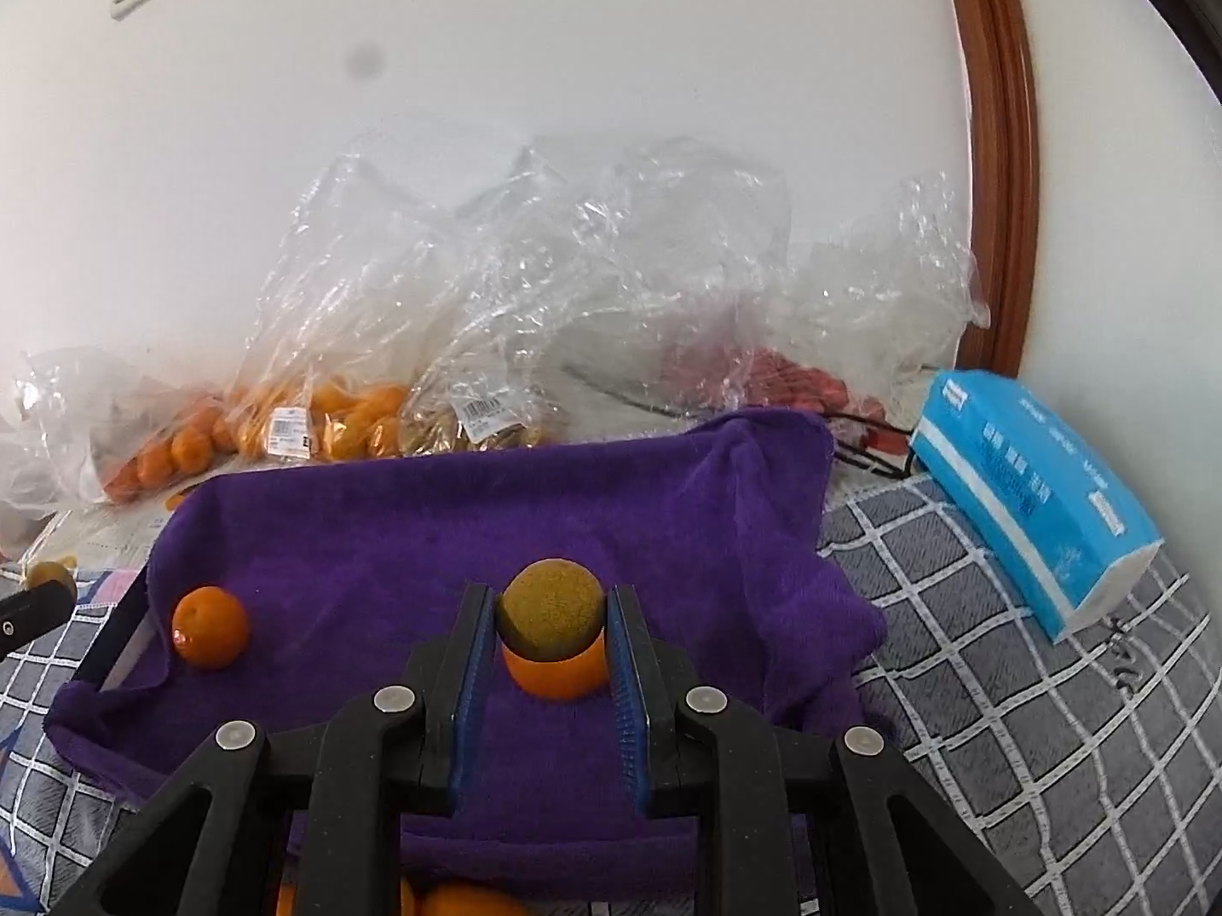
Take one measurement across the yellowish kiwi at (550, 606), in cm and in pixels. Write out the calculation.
Physical span ≈ 2.3 cm
Edge pixels: (550, 559), (550, 661)
Apparent span = 661 - 559 = 102 px
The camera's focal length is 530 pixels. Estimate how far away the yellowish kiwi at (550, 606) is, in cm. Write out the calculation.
Distance from the camera = focal length · physical span / apparent span = 530 · 2.3 / 102 = 12.0 cm
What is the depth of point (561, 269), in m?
0.28
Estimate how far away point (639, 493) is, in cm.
27.3
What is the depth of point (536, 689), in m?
0.18
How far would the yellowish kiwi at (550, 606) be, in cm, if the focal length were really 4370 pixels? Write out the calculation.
Distance from the camera = focal length · physical span / apparent span = 4370 · 2.3 / 102 = 98.5 cm
